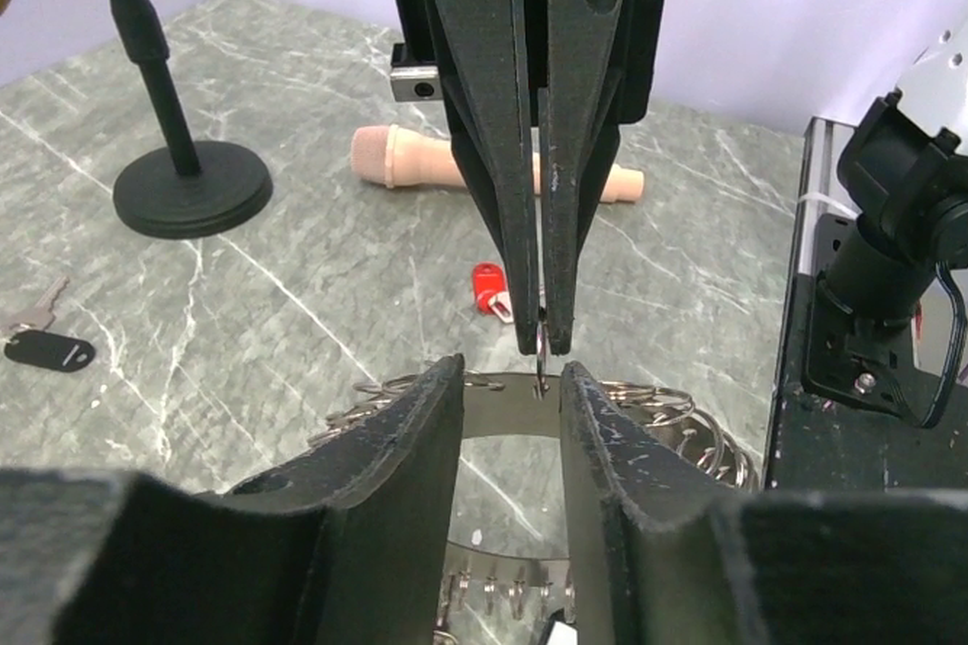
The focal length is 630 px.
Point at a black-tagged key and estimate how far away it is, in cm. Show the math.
Location: (47, 350)
Opposite edges: (9, 341), (92, 360)
Size in pixels = sqrt((92 - 9)**2 + (360 - 341)**2) = 85 px
Physical size ~ 5.0 cm
Depth = focal length * physical size / size in pixels = 630 * 5.0 / 85 = 37.1 cm
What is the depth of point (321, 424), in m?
0.351
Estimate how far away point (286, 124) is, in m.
0.565
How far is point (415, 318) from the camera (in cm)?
41.4
